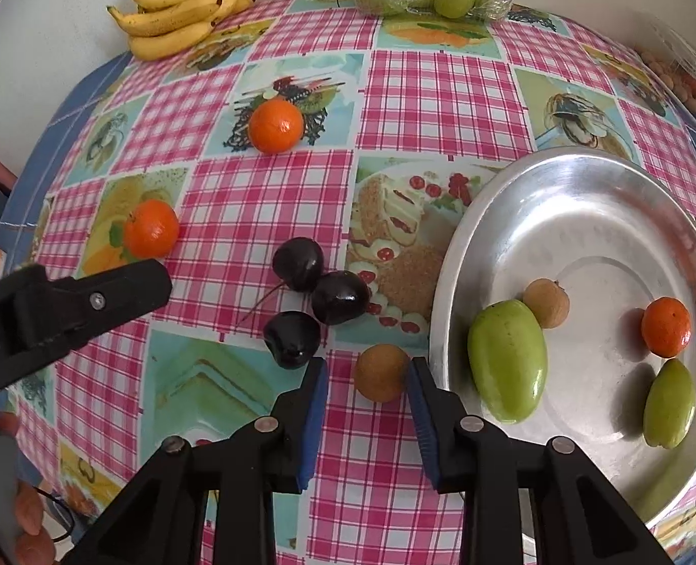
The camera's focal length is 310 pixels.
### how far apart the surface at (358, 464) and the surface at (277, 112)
Roughly 8.0 inches

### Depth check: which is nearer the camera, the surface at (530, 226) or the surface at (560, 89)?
The surface at (530, 226)

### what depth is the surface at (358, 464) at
Roughly 5.3 inches

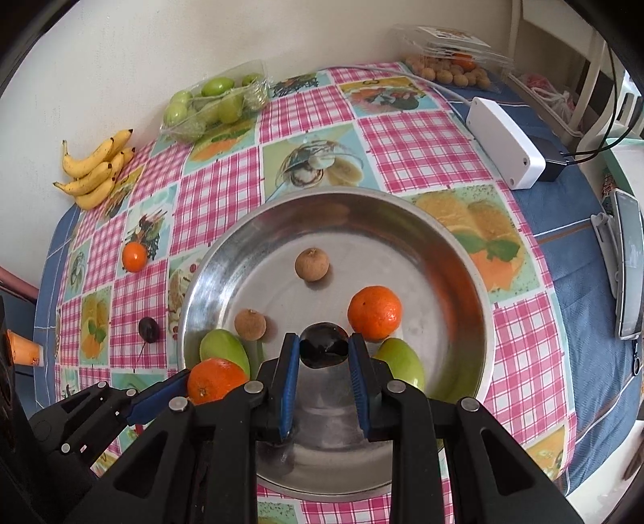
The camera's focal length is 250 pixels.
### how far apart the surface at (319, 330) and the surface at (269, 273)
Roughly 3.9 inches

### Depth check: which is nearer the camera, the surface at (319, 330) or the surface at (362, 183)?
The surface at (319, 330)

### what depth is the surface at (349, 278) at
Roughly 7.7 inches

